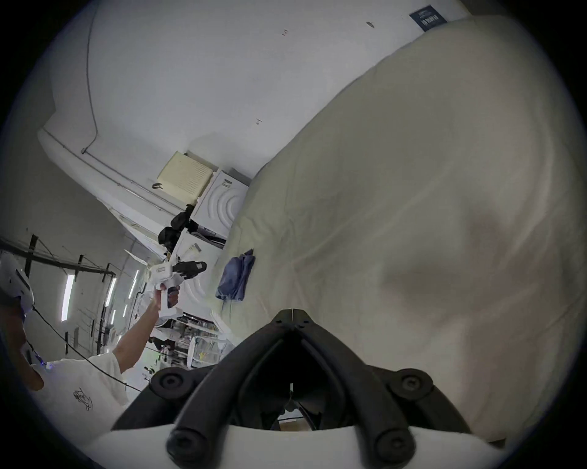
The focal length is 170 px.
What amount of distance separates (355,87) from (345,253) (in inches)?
31.23

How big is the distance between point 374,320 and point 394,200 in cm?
15.5

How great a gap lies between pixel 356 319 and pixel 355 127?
44.3cm

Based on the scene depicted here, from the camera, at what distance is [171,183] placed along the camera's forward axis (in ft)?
4.221

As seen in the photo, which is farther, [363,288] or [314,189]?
[314,189]

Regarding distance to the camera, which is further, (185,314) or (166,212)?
(166,212)

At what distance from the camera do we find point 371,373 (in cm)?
4.7

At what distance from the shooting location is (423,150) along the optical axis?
0.187 metres

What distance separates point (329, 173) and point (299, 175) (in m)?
0.178

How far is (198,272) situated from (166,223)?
183.3 centimetres

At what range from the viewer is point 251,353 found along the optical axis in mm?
62

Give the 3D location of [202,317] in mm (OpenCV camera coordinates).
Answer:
(-665, 606, 1079)

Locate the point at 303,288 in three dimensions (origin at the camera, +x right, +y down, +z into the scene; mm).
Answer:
(16, 93, 288)

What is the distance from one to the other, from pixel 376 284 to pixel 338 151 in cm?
34.8

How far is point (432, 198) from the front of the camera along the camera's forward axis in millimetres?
160

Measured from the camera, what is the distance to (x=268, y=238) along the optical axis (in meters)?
0.518

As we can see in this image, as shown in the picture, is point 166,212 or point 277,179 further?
point 166,212

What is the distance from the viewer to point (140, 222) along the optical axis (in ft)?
6.220

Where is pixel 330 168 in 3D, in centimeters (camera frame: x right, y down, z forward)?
(8.9, -16.0, 39.9)

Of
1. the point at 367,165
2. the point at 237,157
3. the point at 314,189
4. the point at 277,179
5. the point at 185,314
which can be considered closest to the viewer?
the point at 367,165

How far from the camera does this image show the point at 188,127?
1.174 m

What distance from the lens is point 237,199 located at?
1.484 meters

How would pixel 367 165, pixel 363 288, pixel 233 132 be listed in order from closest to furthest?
1. pixel 363 288
2. pixel 367 165
3. pixel 233 132
